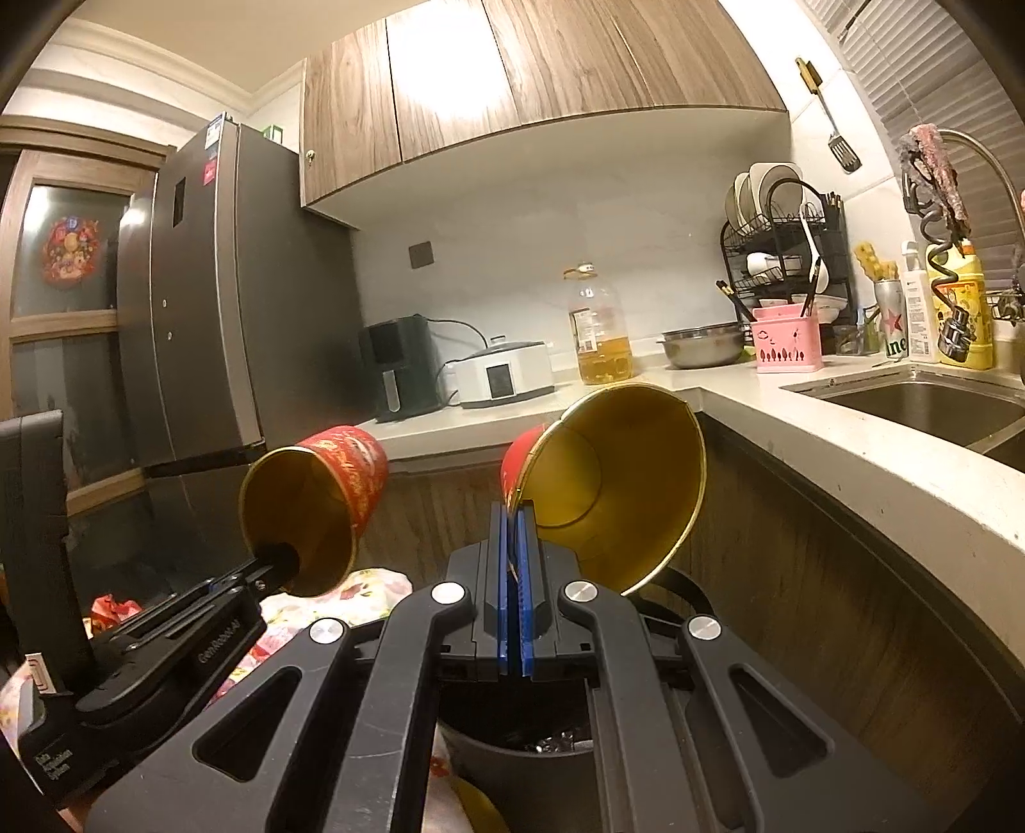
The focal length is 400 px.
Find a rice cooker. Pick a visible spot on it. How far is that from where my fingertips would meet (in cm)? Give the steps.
Where the fingertips would meet: pixel (513, 528), depth ~ 12.9 cm
Rice cooker: pixel (514, 371), depth ~ 100.4 cm
Ahead = object depth - fingertip depth = 100.4 - 12.9 = 87.5 cm
Right of the fingertips ~ 0.9 cm
Down from the fingertips ~ -15.7 cm
Straight-line distance = sqrt(ahead**2 + right**2 + down**2) = sqrt(87.5**2 + 0.9**2 + (-15.7)**2) = 88.9 cm
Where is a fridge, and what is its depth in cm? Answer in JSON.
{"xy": [240, 319], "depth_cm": 78.7}
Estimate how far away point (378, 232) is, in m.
1.323
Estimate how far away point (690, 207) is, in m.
1.117
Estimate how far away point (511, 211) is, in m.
1.232
